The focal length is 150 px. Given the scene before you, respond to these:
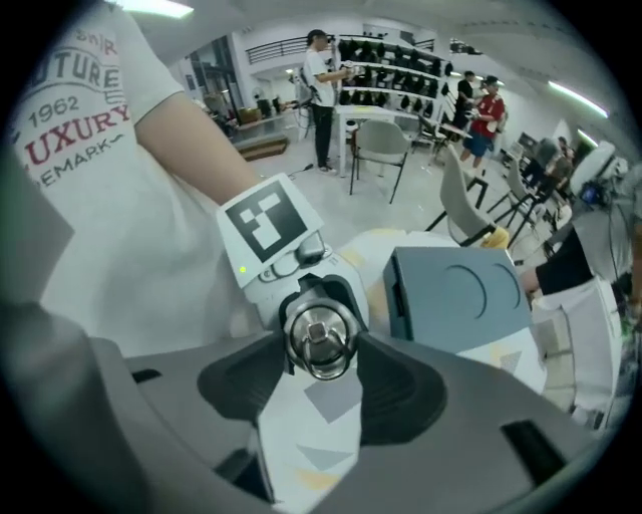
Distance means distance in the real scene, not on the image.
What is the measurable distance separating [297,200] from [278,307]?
0.109 metres

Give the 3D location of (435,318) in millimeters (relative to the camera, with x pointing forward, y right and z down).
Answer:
(146, 131, 72)

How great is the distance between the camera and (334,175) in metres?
1.786

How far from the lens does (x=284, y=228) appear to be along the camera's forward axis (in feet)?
0.422

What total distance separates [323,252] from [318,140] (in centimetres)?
196.1

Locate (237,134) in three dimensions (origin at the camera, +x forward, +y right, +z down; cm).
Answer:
(260.3, -201.8, -285.6)

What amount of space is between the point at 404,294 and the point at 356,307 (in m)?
0.063

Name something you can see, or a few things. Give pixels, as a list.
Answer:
- lid (322, 335)

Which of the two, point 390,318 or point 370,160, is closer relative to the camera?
point 390,318

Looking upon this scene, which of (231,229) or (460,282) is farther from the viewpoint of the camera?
(460,282)

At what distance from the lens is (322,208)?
1.482 meters

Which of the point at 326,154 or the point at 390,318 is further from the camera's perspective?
the point at 326,154

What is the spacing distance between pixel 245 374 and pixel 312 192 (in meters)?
1.762

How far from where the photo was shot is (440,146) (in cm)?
200.3

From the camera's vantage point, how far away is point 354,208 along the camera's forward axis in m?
1.450

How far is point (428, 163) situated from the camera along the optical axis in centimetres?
199.3

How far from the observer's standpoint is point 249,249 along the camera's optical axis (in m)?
0.116

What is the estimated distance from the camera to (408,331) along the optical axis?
151mm
